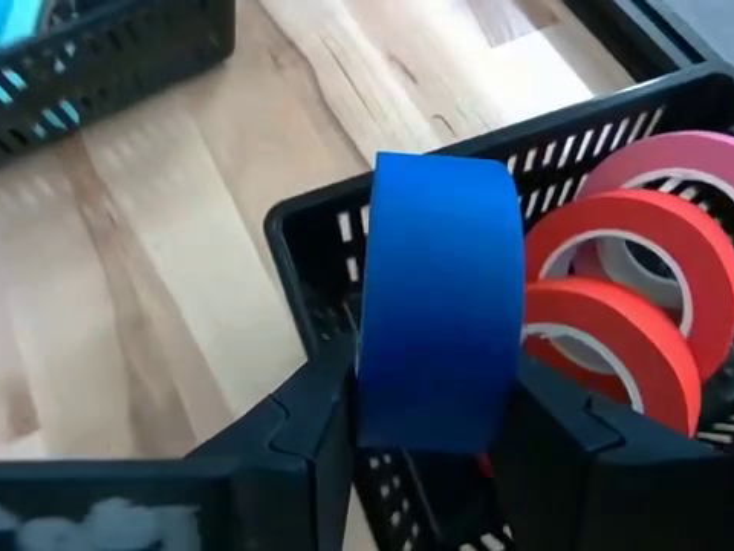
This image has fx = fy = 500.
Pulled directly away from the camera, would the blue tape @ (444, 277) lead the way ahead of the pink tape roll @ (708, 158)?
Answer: No.
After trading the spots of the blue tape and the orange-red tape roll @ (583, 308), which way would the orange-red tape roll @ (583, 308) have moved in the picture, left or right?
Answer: Left.
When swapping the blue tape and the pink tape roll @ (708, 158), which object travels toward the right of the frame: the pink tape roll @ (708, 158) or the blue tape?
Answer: The blue tape.
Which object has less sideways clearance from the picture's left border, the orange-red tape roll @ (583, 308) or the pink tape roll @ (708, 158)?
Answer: The orange-red tape roll.
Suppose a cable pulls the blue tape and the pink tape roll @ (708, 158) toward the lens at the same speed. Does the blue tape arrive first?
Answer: Yes.
